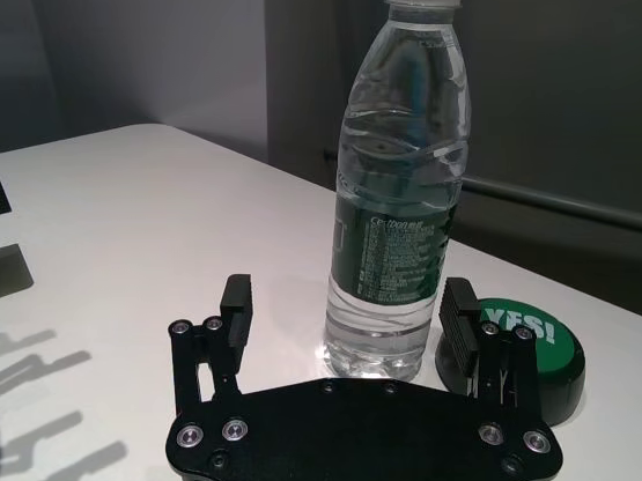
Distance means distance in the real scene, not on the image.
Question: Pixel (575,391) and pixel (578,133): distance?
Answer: 63.5 centimetres

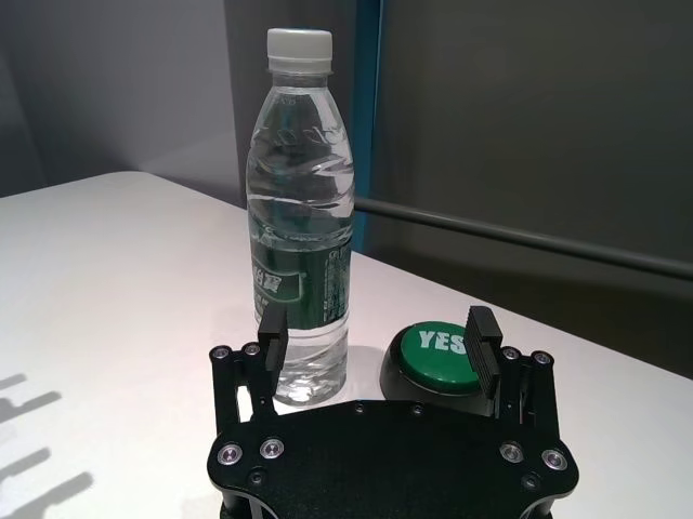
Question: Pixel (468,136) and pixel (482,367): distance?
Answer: 74.0 centimetres

